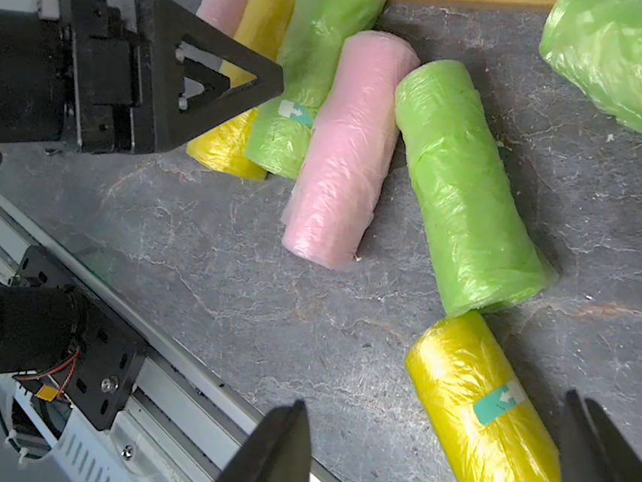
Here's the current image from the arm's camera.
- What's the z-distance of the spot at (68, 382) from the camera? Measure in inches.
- 19.5 in.
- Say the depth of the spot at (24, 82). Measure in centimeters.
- 24.9 cm.
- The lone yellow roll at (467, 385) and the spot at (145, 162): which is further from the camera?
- The spot at (145, 162).
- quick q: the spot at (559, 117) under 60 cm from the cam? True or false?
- True.
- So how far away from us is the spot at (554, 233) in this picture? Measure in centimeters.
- 27.0 cm.
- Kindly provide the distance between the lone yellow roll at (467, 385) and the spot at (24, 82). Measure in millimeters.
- 240 mm.
